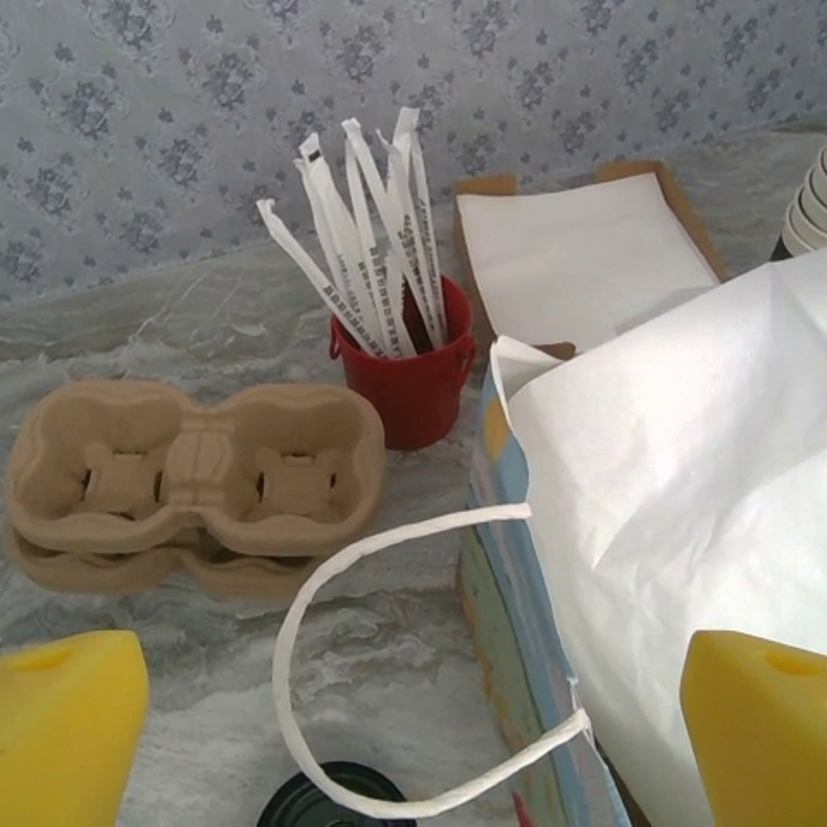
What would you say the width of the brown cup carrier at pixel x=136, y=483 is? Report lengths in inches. approximately 4.1 inches
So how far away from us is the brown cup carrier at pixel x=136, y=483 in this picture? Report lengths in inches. approximately 16.6 inches
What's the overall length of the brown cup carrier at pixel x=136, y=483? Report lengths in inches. approximately 8.2 inches
